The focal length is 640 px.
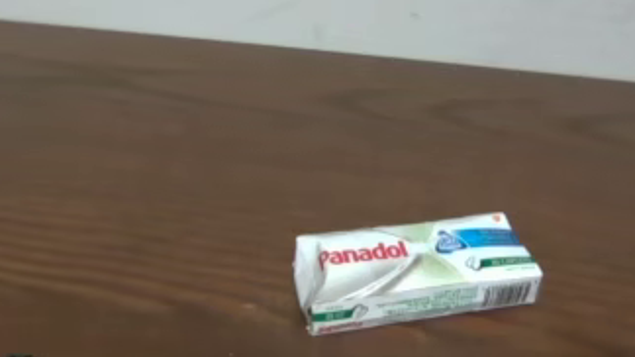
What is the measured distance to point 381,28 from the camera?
59.0 centimetres

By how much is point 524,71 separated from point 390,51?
128mm

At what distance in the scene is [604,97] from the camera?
565 millimetres

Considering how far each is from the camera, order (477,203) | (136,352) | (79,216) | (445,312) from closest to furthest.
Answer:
1. (136,352)
2. (445,312)
3. (79,216)
4. (477,203)

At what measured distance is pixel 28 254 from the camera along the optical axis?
1.179ft

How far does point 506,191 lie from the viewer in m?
0.434

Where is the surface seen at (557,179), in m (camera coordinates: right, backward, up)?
(0.171, -0.449, -0.001)

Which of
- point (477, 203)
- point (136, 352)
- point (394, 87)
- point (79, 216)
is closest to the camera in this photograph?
point (136, 352)

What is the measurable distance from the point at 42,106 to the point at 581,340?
41.3 centimetres

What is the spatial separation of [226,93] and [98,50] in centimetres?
14.6

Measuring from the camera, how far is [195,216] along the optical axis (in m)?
0.395

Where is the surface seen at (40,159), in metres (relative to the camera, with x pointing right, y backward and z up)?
(-0.189, -0.438, 0.013)

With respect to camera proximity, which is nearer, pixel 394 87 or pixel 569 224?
pixel 569 224

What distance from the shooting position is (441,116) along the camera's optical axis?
51.8 cm

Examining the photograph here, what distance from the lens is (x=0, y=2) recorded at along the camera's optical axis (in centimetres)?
62.3

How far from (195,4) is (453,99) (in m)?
0.257

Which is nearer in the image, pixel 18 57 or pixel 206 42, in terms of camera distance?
pixel 18 57

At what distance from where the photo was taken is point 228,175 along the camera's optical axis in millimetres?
434

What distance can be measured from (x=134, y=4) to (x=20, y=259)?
32.7 cm

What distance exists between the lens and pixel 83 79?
0.539m

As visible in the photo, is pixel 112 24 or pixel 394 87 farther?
pixel 112 24

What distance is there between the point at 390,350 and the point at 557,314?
9.7cm

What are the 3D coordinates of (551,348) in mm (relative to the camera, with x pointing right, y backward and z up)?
(118, -320, -86)
